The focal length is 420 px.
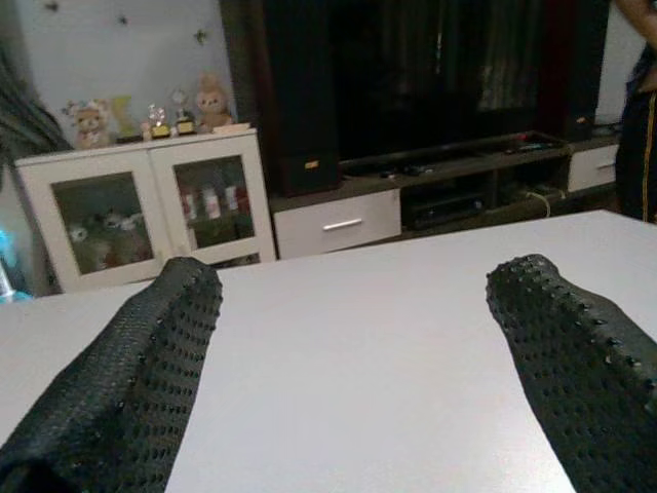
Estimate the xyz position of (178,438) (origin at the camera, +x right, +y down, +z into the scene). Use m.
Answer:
(-0.028, 0.036, 0.077)

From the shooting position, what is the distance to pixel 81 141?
126.8cm

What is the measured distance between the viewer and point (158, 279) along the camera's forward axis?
83 mm

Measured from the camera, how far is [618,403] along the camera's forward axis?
0.064m

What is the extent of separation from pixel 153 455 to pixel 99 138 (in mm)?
1439

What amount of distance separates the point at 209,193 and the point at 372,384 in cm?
103.8

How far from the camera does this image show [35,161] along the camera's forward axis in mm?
1077

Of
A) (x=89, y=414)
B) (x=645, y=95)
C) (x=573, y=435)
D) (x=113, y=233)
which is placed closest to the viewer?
(x=89, y=414)

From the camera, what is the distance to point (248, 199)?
1.302 meters

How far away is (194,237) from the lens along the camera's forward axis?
1286mm

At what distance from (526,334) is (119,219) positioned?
1.295 meters

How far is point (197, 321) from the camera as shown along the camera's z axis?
0.291 feet

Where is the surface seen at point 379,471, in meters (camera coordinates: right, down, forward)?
(0.034, 0.153, 0.277)

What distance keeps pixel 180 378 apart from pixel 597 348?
74 millimetres

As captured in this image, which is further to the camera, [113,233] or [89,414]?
[113,233]

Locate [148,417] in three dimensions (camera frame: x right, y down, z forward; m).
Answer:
(-0.029, 0.028, 0.065)

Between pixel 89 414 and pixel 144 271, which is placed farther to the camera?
pixel 144 271

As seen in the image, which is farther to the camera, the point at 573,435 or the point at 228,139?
the point at 228,139

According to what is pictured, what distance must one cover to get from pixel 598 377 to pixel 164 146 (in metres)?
1.259

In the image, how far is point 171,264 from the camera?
0.089 meters

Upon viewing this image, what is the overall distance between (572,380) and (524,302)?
0.78 inches

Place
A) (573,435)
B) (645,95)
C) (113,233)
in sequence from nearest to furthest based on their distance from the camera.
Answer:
(573,435), (645,95), (113,233)

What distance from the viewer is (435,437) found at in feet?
0.978
